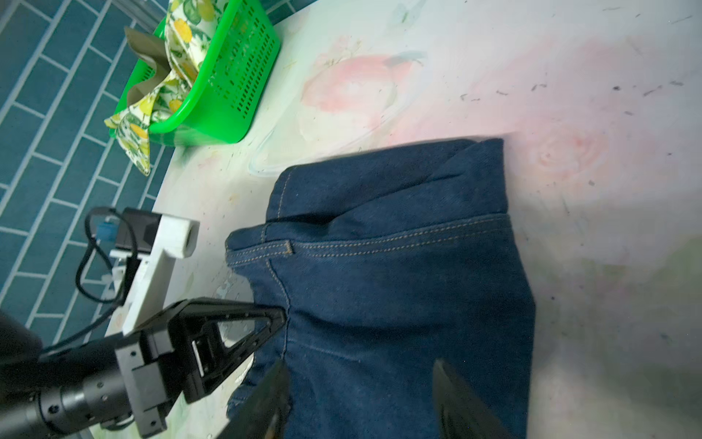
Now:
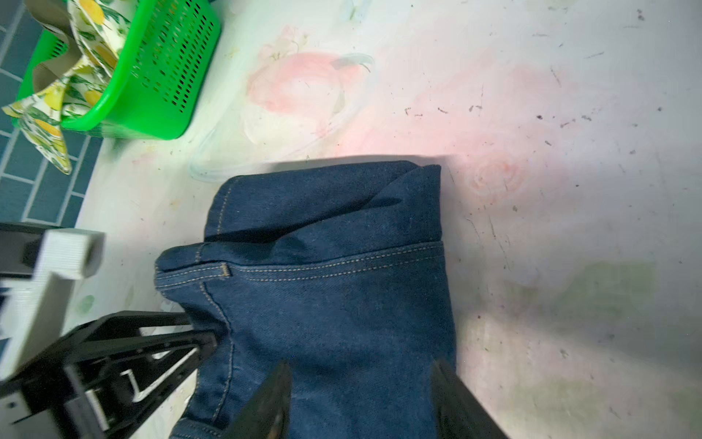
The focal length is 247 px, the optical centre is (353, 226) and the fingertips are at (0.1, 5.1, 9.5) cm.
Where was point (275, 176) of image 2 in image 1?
[331, 162]
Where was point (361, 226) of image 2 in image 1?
[423, 200]
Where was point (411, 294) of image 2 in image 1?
[479, 266]
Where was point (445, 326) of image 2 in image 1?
[519, 298]
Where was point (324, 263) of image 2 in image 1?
[385, 237]
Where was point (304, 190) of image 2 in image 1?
[360, 172]
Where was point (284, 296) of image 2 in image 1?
[346, 271]
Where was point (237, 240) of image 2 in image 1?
[297, 220]
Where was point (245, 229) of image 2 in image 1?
[303, 212]
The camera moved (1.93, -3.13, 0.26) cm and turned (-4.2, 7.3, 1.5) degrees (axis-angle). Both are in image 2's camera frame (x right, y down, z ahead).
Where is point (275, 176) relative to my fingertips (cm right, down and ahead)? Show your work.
Same point in image 1: (331, 162)
Lens distortion: small
With the camera's turn undone = (331, 162) rotated by (4.2, -7.3, -1.5) degrees = (296, 142)
Shift in y = 142 − 176 = -34 px
Pixels from centre = 142 − 226 = -84 px
Depth = (focal length × move down − pixels from centre × move ahead) / shift = (247 × (-3.13) − (-84) × 0.26) / (-34) = (-773.11 − (-21.84)) / (-34) = -751.27 / (-34) = 22.1 cm
Right of the camera ≈ -7.0 cm
Down from the camera ≈ -4.1 cm
Offset = (right, down, depth) − fingertips = (-7.0, -4.1, 22.1) − (0.1, 5.1, 9.5) = (-7.1, -9.2, 12.6) cm
Between the fingers? no
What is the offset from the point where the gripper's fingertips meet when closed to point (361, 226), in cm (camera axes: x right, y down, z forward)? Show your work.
Same point in image 1: (423, 200)
Lens distortion: small
With the camera's turn undone = (423, 200) rotated by (4.2, -7.3, -1.5) degrees = (390, 181)
Shift in y = 181 − 226 = -45 px
Pixels from centre = 181 − 226 = -45 px
Depth = (focal length × move down − pixels from centre × move ahead) / shift = (247 × (-3.13) − (-45) × 0.26) / (-45) = (-773.11 − (-11.7)) / (-45) = -761.41 / (-45) = 16.9 cm
Right of the camera = (x − centre x) × depth / focal length = (361 − 353) × 16.9 / 247 = 0.5 cm
Down from the camera = (y − centre y) × depth / focal length = (226 − 226) × 16.9 / 247 = 0.0 cm
Offset = (right, down, depth) − fingertips = (0.5, 0.0, 16.9) − (0.1, 5.1, 9.5) = (0.4, -5.1, 7.4) cm
Between the fingers? no
